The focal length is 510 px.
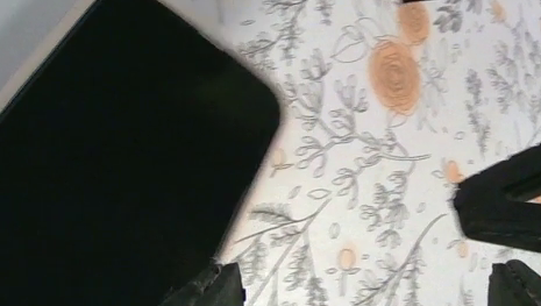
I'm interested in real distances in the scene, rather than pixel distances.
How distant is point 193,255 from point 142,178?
0.030 m

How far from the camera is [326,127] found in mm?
218

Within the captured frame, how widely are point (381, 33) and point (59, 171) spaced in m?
0.162

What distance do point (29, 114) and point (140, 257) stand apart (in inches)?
2.02

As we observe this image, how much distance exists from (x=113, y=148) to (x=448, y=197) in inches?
7.07

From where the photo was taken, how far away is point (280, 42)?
208 millimetres

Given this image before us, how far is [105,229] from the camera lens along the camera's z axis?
15.7 centimetres

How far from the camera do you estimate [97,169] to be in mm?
158

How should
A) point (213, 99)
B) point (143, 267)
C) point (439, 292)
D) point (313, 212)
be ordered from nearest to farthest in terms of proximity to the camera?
point (143, 267) < point (213, 99) < point (313, 212) < point (439, 292)

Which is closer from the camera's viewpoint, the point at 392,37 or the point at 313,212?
the point at 313,212

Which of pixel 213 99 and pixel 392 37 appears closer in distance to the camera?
pixel 213 99

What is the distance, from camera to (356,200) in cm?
22.4

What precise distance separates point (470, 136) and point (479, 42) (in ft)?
0.221

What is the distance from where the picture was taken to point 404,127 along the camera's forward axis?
0.823 ft

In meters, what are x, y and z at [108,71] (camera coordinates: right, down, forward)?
(-0.049, -0.025, 0.162)

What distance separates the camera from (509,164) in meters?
0.133

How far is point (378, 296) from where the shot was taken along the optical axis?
0.741 feet

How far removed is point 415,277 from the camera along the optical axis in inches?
9.55

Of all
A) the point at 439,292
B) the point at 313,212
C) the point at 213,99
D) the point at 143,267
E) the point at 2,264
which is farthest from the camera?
the point at 439,292

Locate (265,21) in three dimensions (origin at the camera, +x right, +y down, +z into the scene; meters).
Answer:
(-0.001, -0.053, 0.204)

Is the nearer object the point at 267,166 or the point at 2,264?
the point at 2,264

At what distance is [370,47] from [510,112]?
141mm

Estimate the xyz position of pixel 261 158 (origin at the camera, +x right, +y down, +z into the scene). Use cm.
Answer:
(-0.3, 0.2, 19.5)
